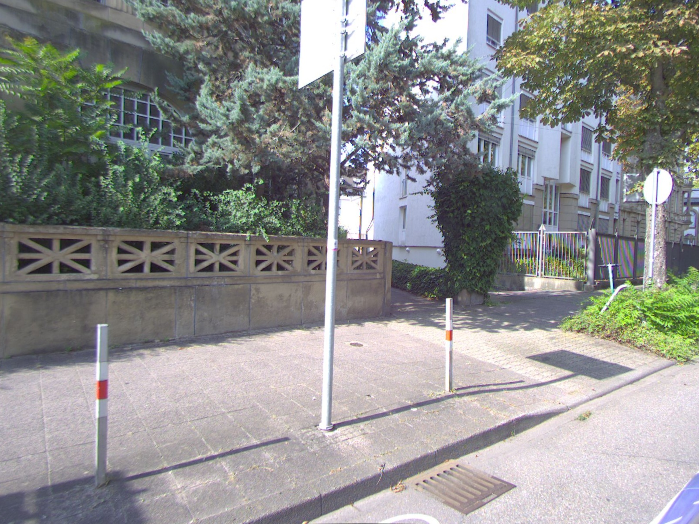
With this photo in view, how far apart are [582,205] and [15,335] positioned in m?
30.5

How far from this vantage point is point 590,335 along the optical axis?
24.1 feet

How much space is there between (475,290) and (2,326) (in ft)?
27.8

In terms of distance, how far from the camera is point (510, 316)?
28.8 feet

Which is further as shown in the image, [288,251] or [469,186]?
[469,186]

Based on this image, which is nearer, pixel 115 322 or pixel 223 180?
pixel 115 322

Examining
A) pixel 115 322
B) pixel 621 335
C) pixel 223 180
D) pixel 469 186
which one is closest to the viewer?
pixel 115 322

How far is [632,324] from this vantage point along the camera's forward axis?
7138 millimetres

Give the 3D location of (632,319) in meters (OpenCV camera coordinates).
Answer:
(4.79, 0.94, 7.18)

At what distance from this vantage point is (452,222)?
9.88 metres

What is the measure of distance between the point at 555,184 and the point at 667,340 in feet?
73.7

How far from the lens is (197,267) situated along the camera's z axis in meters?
5.95

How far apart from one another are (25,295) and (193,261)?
2207 millimetres

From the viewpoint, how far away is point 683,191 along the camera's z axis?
4448 cm

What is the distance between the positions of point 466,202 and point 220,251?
571cm

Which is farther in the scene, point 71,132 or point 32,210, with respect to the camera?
point 71,132

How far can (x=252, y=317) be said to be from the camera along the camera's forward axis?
6.46 metres

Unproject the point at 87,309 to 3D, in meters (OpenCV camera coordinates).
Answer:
(-3.01, 0.53, 5.09)

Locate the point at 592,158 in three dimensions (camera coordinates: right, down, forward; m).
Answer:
(16.82, -6.87, 29.32)

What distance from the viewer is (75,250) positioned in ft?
17.2

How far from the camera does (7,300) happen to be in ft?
15.3

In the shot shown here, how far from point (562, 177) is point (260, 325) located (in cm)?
2565

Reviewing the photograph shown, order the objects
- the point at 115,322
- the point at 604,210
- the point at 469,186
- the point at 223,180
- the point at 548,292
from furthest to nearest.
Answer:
the point at 604,210 > the point at 548,292 > the point at 469,186 > the point at 223,180 > the point at 115,322
